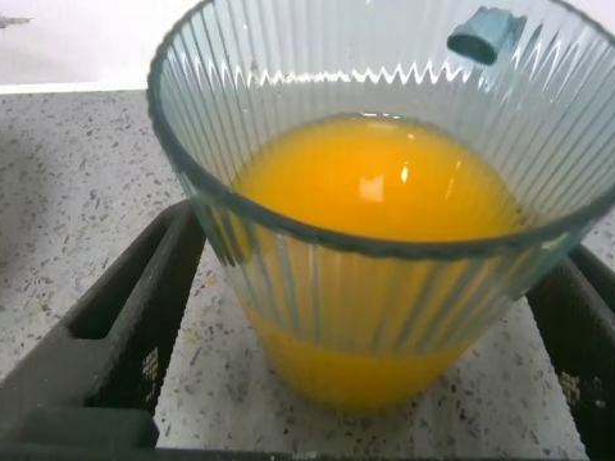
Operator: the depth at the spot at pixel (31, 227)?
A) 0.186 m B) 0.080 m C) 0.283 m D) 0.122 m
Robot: A) 0.186 m
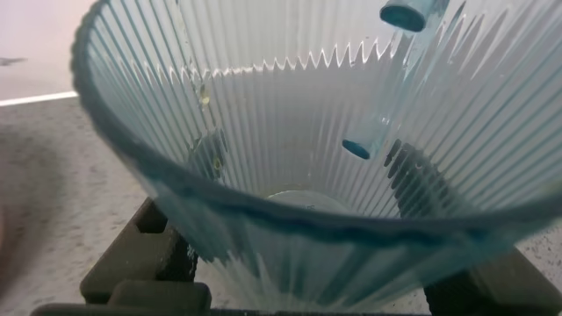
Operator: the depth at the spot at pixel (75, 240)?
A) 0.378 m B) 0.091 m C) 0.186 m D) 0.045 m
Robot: C) 0.186 m
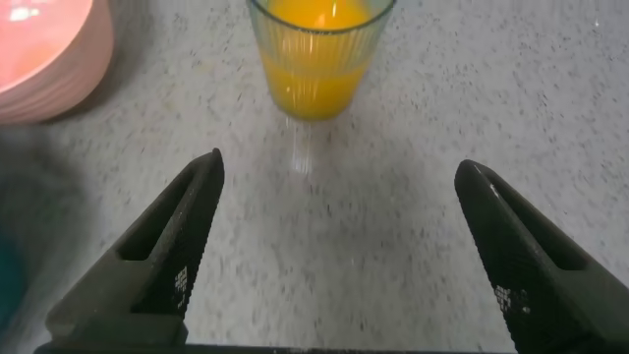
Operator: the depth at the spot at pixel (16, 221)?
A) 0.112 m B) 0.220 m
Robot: B) 0.220 m
